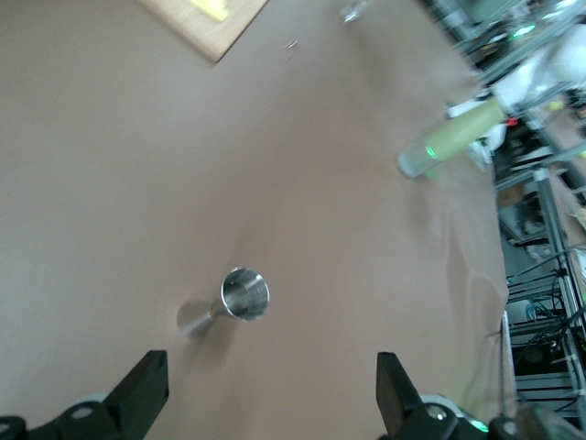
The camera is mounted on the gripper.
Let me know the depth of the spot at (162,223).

412 mm

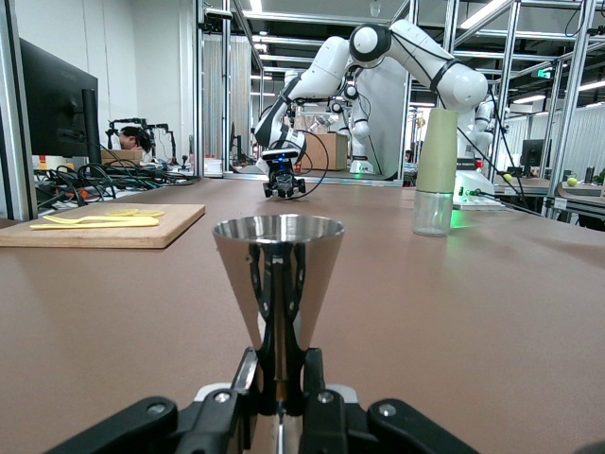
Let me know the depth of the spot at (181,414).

117 mm

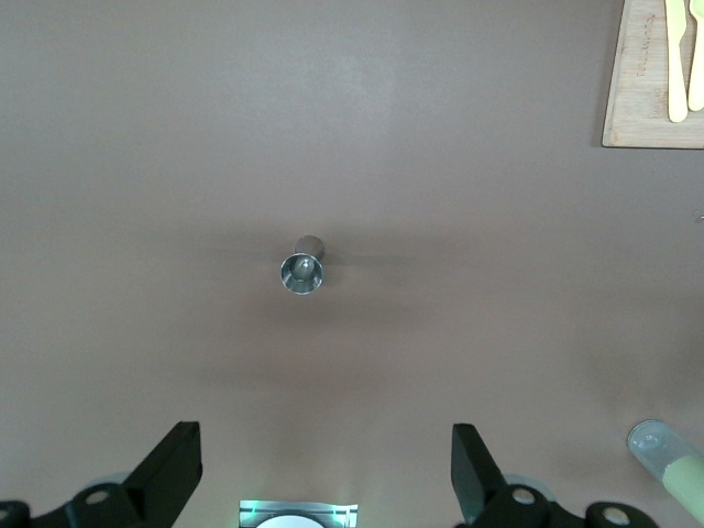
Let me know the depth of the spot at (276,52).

512 mm

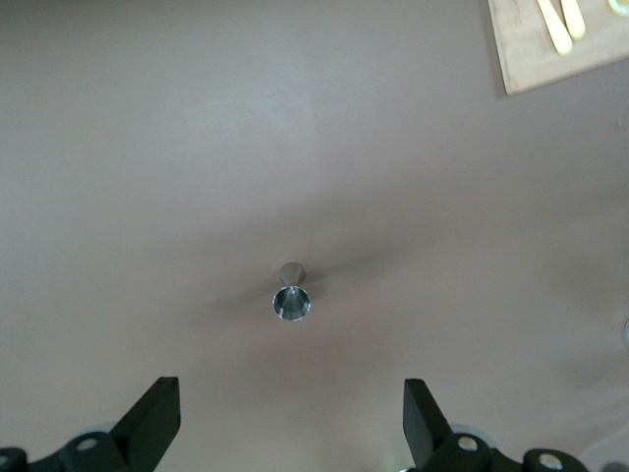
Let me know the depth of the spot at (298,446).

677 mm

